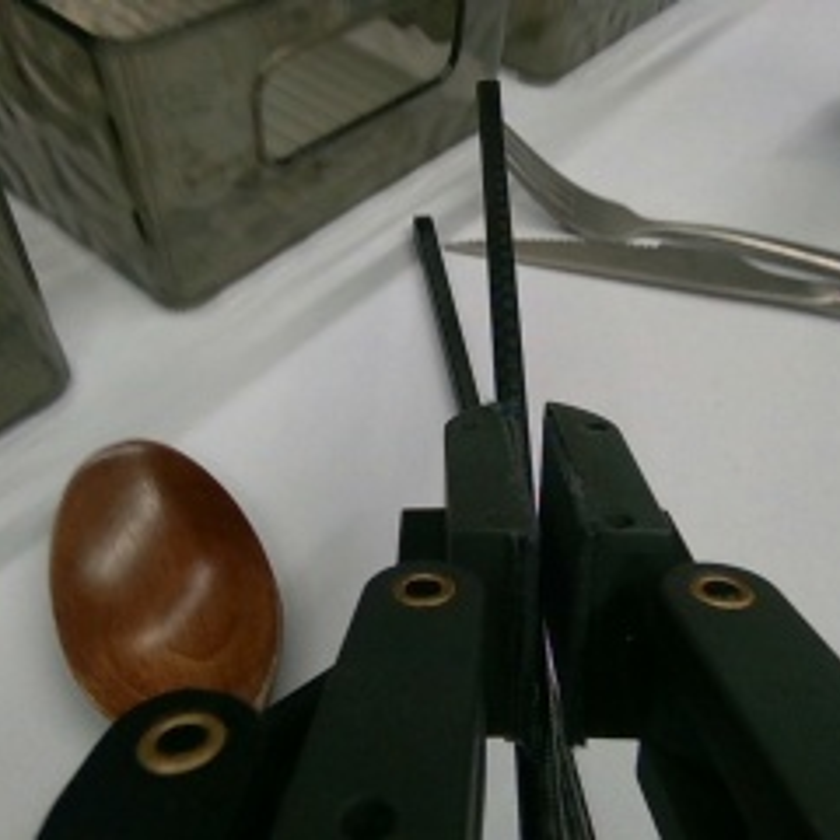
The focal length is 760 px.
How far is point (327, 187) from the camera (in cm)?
23.1
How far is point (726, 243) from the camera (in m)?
0.259
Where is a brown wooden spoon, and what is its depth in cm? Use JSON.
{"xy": [162, 579], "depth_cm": 15.4}
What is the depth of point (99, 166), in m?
0.186
